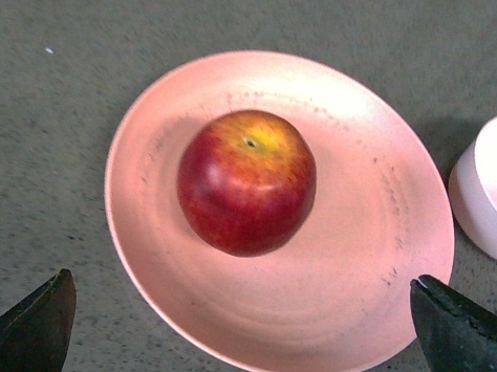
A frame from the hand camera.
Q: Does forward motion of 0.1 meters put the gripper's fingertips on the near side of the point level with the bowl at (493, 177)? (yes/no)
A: yes
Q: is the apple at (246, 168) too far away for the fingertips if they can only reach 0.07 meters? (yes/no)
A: yes
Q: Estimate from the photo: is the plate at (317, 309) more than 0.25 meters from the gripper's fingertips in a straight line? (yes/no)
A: no
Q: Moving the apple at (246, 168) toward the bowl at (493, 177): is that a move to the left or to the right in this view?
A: right
